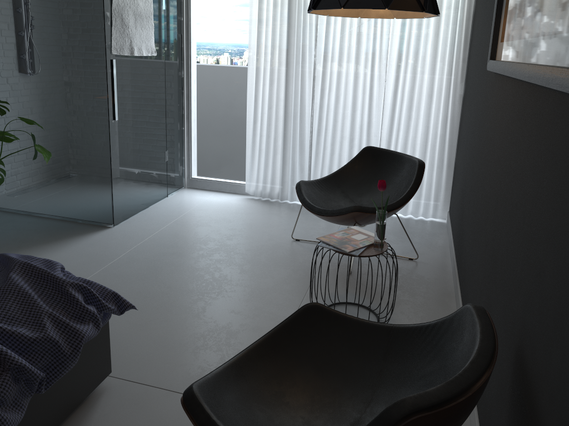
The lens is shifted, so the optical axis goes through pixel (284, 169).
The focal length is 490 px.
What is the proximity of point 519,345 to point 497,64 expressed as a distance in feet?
3.85

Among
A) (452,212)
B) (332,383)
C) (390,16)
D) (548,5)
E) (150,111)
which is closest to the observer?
(548,5)

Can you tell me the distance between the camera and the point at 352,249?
7.95 ft

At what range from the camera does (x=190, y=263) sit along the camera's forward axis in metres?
3.23

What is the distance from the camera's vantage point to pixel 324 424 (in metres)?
1.51

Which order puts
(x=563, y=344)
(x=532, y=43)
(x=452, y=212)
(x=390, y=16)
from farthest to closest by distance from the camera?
(x=452, y=212)
(x=390, y=16)
(x=532, y=43)
(x=563, y=344)

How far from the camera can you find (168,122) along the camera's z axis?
4462 millimetres

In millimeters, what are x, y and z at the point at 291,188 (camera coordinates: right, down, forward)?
(64, 181, 4519)

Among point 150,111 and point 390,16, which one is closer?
point 390,16

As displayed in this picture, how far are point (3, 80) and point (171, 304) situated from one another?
7.71ft

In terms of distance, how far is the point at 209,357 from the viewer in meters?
2.26

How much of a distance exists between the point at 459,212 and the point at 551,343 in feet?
7.68

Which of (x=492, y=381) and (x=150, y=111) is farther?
(x=150, y=111)

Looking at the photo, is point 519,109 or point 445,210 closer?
point 519,109

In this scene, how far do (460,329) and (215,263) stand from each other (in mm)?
2032

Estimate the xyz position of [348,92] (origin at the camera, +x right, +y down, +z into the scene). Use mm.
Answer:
(546, -656, 4211)

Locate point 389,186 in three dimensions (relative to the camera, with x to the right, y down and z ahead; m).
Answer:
(0.77, 0.12, 3.58)

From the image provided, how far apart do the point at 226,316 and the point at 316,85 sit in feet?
7.61

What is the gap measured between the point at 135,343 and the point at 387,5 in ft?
6.26

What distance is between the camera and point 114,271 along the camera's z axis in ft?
10.1

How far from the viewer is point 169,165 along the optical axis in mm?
4556

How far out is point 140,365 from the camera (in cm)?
219

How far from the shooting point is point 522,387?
1.25 metres
